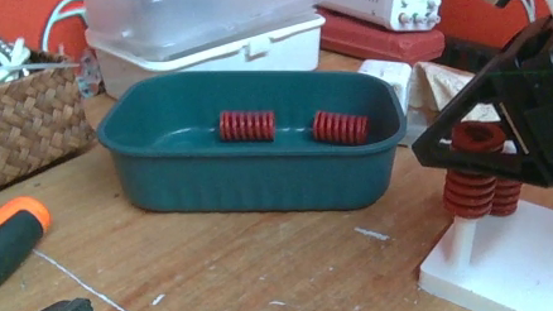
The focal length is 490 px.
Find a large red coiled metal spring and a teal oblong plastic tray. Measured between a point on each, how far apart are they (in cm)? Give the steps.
Large red coiled metal spring: pixel (472, 192), depth ≈ 28.3 cm
Teal oblong plastic tray: pixel (248, 175), depth ≈ 37.1 cm
Offset in the image plane ≈ 14.4 cm
Depth offset = 37.1 − 28.3 = 8.8 cm
Total distance = √(offset in the image plane² + depth offset²) = √(14.4² + 8.8²) = 16.9 cm
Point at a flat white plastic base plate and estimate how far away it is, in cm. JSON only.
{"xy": [548, 282], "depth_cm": 31.0}
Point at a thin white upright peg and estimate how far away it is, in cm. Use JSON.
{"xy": [463, 235], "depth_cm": 30.6}
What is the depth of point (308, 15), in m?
0.64
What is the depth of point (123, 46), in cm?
51.2
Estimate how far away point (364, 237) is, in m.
0.37
